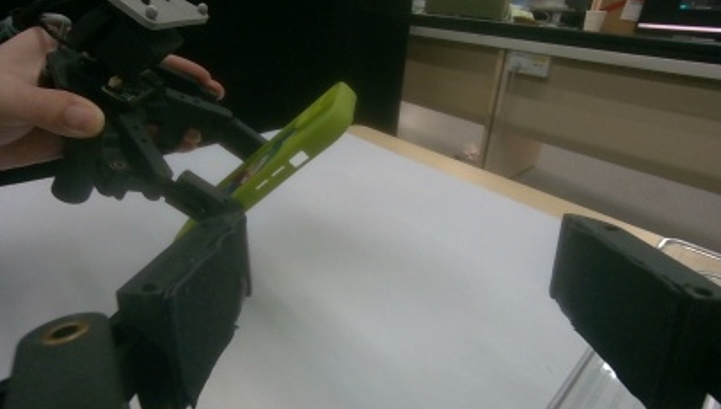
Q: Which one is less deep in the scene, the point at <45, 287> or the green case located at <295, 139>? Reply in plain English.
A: Of the point at <45, 287> and the green case located at <295, 139>, the shallower in depth is the green case located at <295, 139>.
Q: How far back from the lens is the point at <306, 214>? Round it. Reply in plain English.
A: The range from the camera to the point at <306, 214> is 42 centimetres.
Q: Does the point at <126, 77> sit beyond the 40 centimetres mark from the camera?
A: No
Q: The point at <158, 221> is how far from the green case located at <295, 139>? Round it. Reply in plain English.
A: The distance of the green case located at <295, 139> from the point at <158, 221> is about 24 centimetres.
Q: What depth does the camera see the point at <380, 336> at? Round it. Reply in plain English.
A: The camera is separated from the point at <380, 336> by 27 centimetres.
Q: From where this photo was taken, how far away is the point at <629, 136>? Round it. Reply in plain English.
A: From the lens, the point at <629, 136> is about 142 centimetres away.
